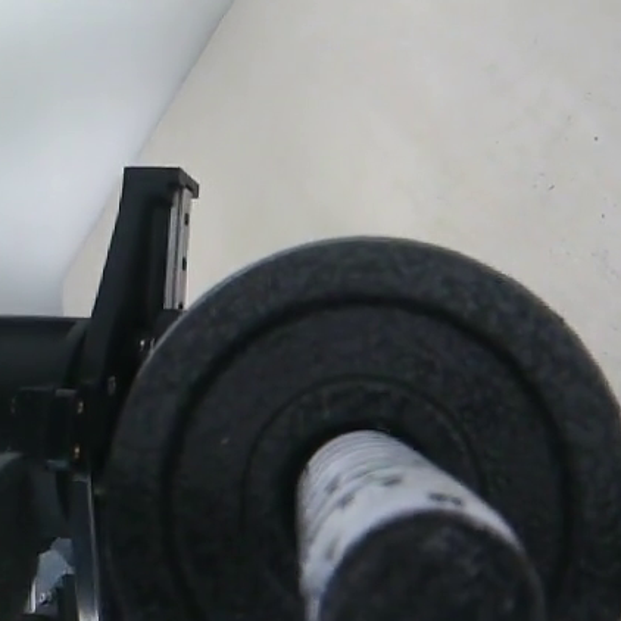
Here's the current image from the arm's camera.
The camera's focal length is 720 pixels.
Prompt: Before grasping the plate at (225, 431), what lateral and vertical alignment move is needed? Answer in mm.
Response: Needs 17 mm to the left and 16 mm up to point at the plate at (225, 431).

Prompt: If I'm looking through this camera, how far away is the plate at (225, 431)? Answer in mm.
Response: I'd estimate 113 mm.

